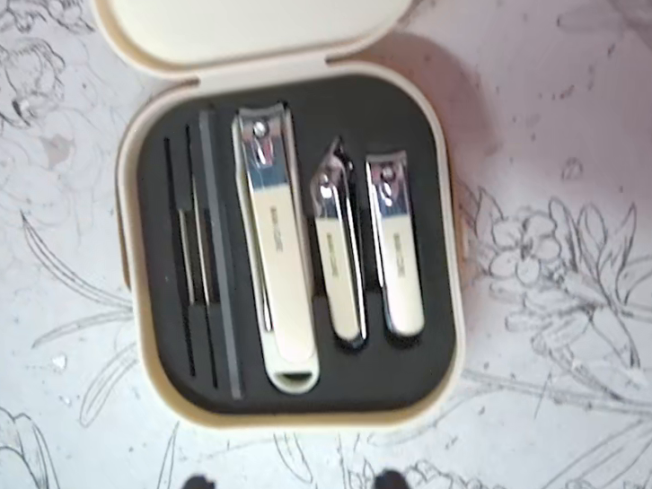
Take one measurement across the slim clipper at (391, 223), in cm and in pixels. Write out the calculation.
Physical size ≈ 5.3 cm
Endpoints: (384, 155), (405, 337)
Apparent size = √((405 − 384)² + (337 − 155)²) = 183 px
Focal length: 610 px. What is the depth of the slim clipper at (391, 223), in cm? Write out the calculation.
Depth = focal length × physical size / apparent size = 610 × 5.3 / 183 = 17.7 cm
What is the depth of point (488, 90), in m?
0.191
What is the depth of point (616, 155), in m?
0.184
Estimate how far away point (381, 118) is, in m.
0.187
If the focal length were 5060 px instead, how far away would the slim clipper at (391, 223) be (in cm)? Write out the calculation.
Depth = focal length × physical size / apparent size = 5060 × 5.3 / 183 = 146.5 cm
